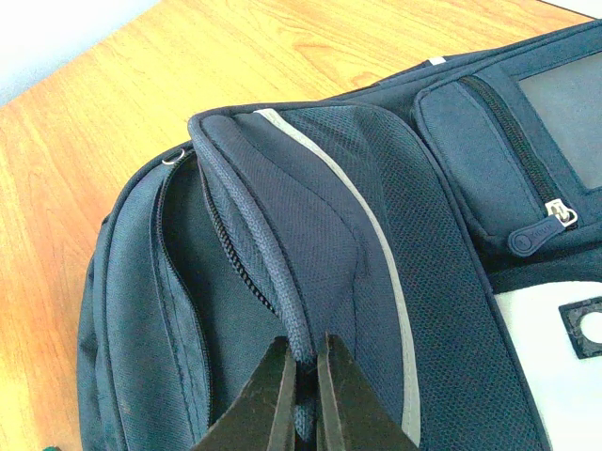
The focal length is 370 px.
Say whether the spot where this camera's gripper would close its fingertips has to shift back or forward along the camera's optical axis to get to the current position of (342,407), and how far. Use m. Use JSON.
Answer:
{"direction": "back", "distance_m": 0.037}

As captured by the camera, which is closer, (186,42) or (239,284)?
(239,284)

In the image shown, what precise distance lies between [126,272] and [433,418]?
0.538ft

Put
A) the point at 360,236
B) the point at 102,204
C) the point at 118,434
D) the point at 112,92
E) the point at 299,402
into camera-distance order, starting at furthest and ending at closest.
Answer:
the point at 112,92 → the point at 102,204 → the point at 118,434 → the point at 360,236 → the point at 299,402

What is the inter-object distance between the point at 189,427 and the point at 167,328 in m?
0.049

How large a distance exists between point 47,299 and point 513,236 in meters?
0.429

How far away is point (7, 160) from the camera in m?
0.514

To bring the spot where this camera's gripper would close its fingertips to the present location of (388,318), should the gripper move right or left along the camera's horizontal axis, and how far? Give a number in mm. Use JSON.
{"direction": "right", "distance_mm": 31}

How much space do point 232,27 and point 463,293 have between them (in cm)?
51.6

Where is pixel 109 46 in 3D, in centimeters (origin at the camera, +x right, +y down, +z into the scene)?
(-31.4, -29.3, 59.7)

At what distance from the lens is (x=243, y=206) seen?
107mm

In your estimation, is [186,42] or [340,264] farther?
[186,42]

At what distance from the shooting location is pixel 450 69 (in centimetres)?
23.4

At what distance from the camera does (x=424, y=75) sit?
0.778 feet

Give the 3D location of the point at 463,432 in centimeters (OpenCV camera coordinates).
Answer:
(6.3, 8.1, 14.2)

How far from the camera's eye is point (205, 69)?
1.634 ft

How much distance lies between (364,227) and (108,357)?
15.1cm

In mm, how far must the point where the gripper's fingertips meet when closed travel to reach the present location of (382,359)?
42

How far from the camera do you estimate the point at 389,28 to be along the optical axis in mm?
444

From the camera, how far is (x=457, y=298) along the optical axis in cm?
16.0

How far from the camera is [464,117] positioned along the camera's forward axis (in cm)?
21.0

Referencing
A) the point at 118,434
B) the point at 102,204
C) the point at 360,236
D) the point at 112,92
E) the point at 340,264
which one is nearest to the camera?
the point at 340,264

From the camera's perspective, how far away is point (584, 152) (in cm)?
20.3

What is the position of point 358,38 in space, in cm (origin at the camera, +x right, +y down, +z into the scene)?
(7.1, -22.9, 44.9)

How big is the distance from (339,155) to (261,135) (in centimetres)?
3.5

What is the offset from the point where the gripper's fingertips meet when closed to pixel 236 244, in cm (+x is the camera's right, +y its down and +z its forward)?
(-2.2, -2.7, 2.6)

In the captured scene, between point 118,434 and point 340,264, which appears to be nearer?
point 340,264
